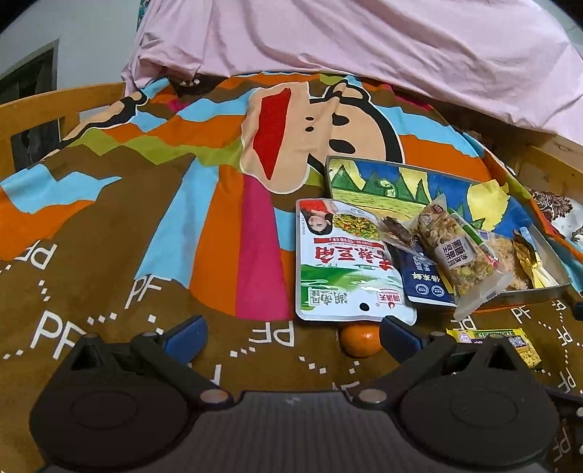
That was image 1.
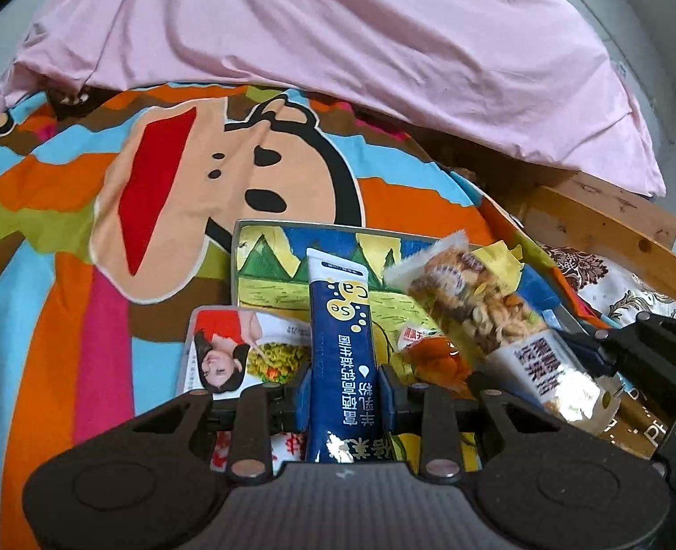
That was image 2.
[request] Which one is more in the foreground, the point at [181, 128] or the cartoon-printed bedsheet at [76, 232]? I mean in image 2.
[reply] cartoon-printed bedsheet at [76, 232]
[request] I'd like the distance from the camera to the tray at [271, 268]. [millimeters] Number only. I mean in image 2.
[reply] 285
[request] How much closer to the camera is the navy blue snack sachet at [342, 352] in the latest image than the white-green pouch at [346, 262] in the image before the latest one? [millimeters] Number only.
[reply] 68
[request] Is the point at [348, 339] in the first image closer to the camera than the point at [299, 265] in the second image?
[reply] Yes
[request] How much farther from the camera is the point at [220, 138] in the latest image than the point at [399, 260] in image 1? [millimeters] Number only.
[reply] 110
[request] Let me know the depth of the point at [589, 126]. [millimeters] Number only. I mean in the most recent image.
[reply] 513
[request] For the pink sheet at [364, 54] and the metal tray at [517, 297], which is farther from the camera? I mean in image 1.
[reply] pink sheet
